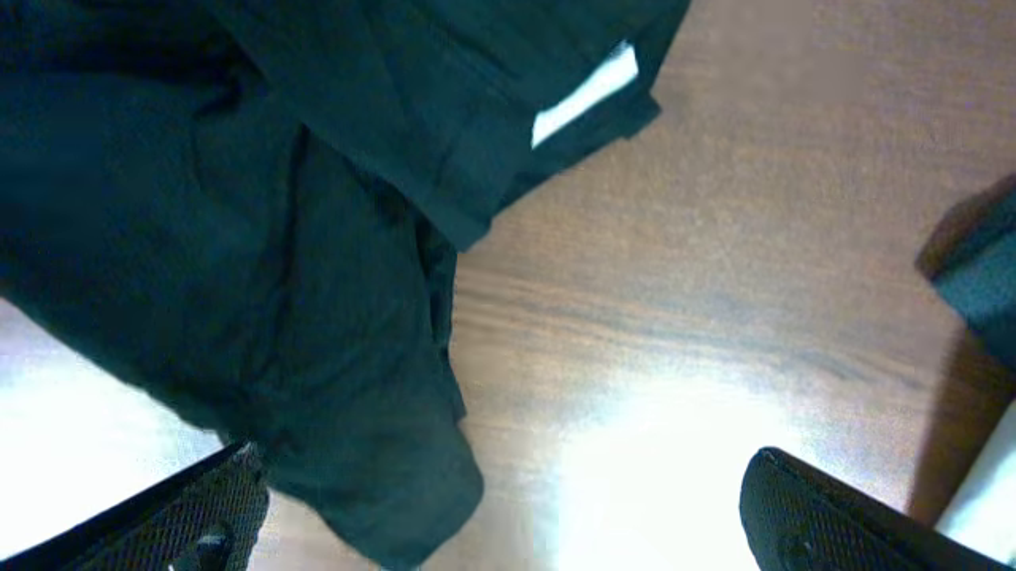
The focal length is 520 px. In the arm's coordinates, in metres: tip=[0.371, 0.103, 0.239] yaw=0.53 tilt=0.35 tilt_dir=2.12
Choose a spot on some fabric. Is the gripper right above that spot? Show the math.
Fabric: pixel (259, 168)
Where the gripper would land: (506, 308)
Offset right in the picture ≈ -0.139 m
Offset up in the picture ≈ 0.084 m
Picture right, in the arm's axes = (cos(yaw), sin(yaw)) = (cos(0.53), sin(0.53)) = (0.863, 0.506)
Picture up, in the arm's axes = (-sin(yaw), cos(yaw)) = (-0.506, 0.863)
Move = offset right × picture right + offset up × picture up = -0.139 × (0.863, 0.506) + 0.084 × (-0.506, 0.863) = (-0.162, 0.002) m
Goal = tip + move = (0.371, 0.103) + (-0.162, 0.002) = (0.209, 0.105) m
Distance to move = √((-0.162)² + 0.002²) = 0.162 m
Lined up (within 0.02 m)? 0.162 ≥ 0.02, so no
